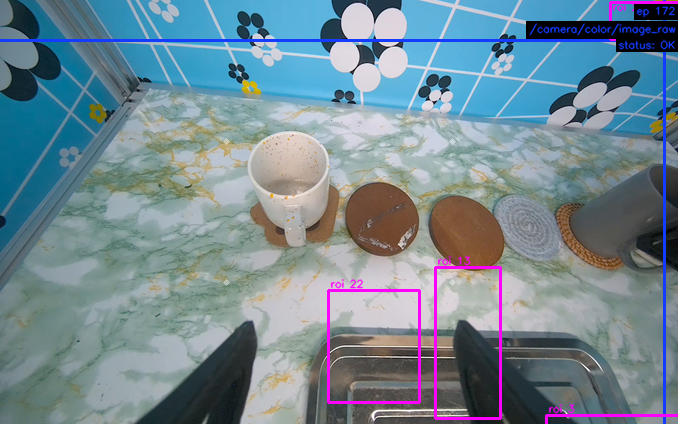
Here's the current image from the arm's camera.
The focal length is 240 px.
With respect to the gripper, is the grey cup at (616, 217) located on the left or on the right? Right
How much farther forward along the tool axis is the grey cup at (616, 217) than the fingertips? Approx. 0.207 m
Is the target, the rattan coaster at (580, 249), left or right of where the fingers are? Right
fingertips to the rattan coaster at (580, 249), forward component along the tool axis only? Approx. 0.224 m
